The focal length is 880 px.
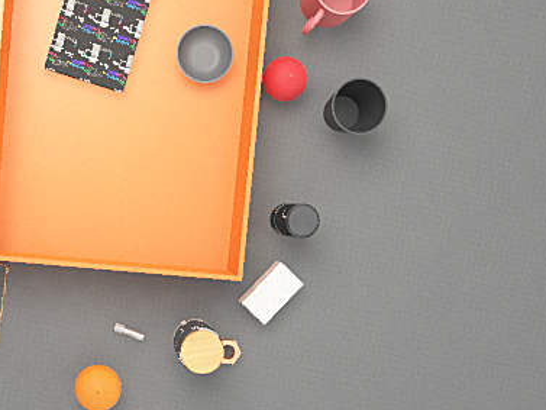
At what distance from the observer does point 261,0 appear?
1383mm

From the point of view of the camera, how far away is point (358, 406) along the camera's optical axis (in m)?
1.509

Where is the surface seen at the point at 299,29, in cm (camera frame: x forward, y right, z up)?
(148.9, 4.0, 28.7)

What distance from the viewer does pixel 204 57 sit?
4.766 feet

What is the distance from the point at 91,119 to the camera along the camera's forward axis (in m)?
1.421

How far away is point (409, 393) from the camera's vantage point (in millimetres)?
1526

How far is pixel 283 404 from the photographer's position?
148.5 cm

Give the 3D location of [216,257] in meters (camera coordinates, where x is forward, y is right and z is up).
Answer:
(1.460, -0.094, -0.087)

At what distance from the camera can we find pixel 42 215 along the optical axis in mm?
1405

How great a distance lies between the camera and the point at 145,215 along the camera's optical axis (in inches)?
56.59
